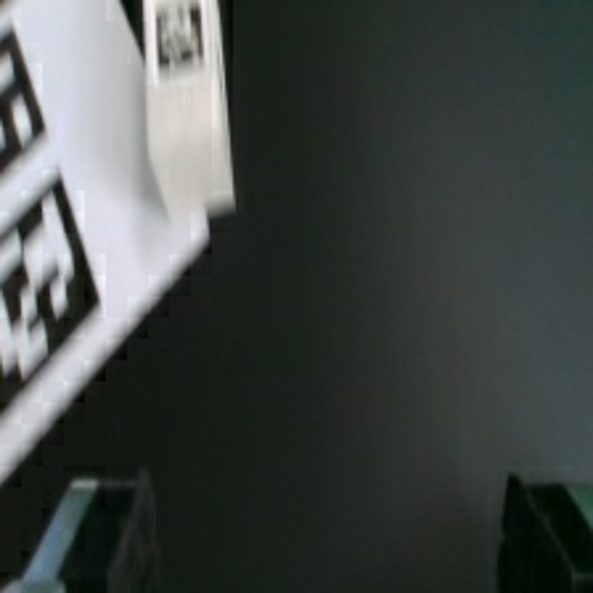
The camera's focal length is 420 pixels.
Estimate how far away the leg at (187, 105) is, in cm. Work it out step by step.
True size ≈ 3.3 cm
Opposite edges: (146, 109), (225, 103)
Apparent size = √((225 - 146)² + (109 - 103)²) = 79 px
Distance from the camera = focal length · true size / apparent size = 420 · 3.3 / 79 = 17.5 cm
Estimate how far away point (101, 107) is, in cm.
21.2
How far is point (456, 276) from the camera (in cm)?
19.0
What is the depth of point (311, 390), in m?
0.178
